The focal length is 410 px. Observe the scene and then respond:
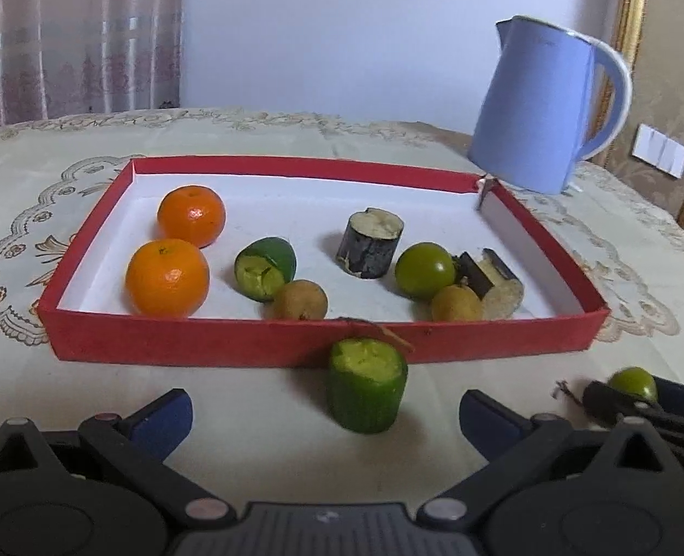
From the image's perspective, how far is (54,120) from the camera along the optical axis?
49.0 centimetres

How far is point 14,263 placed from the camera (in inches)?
8.36

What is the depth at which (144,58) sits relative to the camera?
3.385 ft

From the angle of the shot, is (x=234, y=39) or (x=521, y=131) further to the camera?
(x=234, y=39)

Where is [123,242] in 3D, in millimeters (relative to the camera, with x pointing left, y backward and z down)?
(148, -248, -25)

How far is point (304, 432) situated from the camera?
6.35 inches

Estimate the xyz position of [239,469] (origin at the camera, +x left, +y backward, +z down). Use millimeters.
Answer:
(39, -141, 74)

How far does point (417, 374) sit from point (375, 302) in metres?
0.06

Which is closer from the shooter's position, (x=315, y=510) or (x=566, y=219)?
(x=315, y=510)

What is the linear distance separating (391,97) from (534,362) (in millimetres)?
1030

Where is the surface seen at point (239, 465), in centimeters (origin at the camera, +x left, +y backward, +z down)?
(4.0, -14.3, 7.2)

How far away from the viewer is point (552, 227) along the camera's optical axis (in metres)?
0.40

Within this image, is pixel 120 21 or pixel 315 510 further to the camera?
pixel 120 21

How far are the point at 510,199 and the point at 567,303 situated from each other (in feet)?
0.38

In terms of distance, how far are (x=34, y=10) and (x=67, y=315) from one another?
0.94 m

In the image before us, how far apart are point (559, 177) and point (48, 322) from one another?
57.6 centimetres

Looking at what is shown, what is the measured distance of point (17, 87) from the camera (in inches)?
25.36

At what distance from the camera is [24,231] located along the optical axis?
0.24m

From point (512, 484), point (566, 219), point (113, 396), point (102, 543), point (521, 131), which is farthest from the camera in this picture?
point (521, 131)

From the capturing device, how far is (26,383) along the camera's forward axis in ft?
0.48

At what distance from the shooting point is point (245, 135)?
47.7 cm

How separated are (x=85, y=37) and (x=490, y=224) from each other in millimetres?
1059

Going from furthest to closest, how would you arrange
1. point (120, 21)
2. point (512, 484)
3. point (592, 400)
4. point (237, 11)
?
1. point (237, 11)
2. point (120, 21)
3. point (592, 400)
4. point (512, 484)
